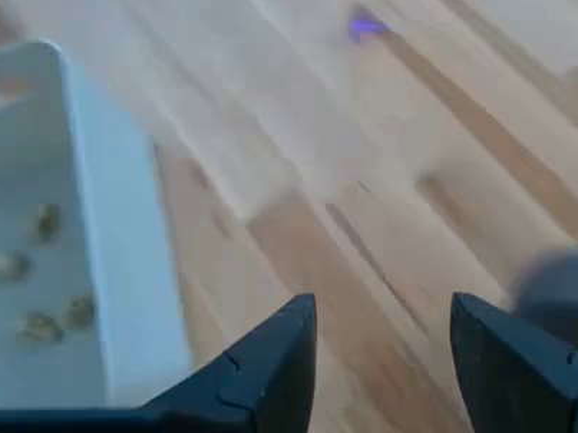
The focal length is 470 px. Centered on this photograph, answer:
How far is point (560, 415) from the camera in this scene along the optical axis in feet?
0.188

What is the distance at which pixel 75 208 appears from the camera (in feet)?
1.012

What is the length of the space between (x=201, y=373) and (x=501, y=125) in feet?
0.768

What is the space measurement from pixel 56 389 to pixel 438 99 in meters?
0.275

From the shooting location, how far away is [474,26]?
26.8cm

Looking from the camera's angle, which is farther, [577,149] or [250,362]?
[577,149]

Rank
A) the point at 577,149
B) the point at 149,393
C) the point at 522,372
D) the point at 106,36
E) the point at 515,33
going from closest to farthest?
1. the point at 522,372
2. the point at 149,393
3. the point at 577,149
4. the point at 515,33
5. the point at 106,36

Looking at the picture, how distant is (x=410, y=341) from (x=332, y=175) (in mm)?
103

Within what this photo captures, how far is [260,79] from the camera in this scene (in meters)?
0.299

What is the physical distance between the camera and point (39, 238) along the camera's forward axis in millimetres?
310

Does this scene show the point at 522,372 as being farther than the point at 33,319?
No

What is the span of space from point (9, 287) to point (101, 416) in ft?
1.027

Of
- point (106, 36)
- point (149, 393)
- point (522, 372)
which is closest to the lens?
point (522, 372)

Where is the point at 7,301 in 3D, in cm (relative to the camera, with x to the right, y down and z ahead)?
(-17.0, 5.3, 30.4)

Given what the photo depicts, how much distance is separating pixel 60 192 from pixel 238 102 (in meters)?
0.127

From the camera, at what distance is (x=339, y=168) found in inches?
10.59

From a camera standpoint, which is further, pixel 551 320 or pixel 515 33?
pixel 515 33

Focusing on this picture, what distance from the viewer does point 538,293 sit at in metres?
0.220

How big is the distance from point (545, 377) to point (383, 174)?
0.205 metres

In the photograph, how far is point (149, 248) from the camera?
257mm

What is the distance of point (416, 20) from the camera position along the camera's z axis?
0.917 feet

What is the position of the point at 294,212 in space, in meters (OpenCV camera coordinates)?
(0.004, -0.002, 0.270)

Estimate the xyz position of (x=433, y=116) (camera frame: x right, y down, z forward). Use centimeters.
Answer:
(8.3, -5.7, 26.1)
